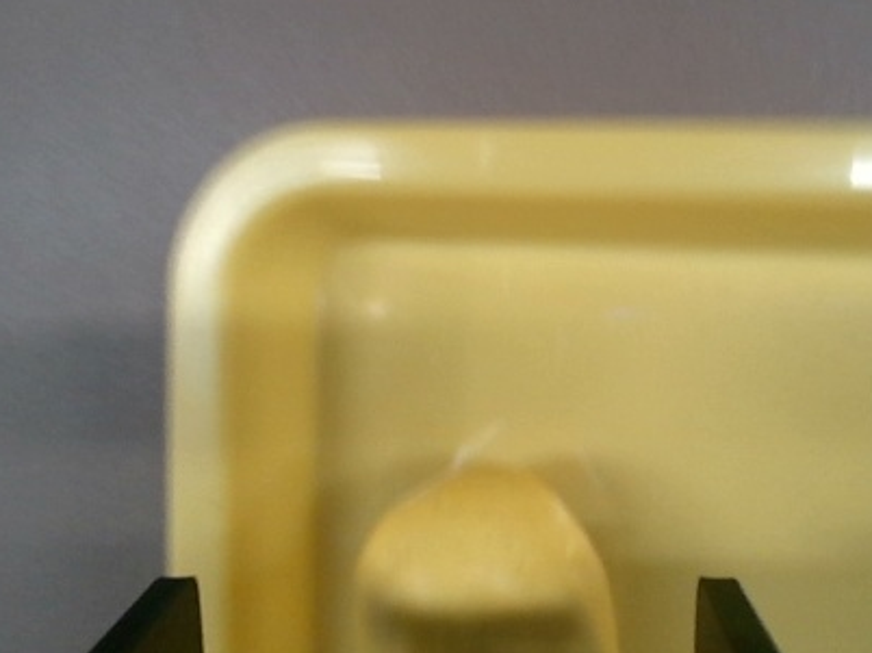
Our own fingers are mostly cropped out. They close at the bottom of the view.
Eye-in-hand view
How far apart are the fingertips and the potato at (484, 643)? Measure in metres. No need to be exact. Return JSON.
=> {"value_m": 0.03}
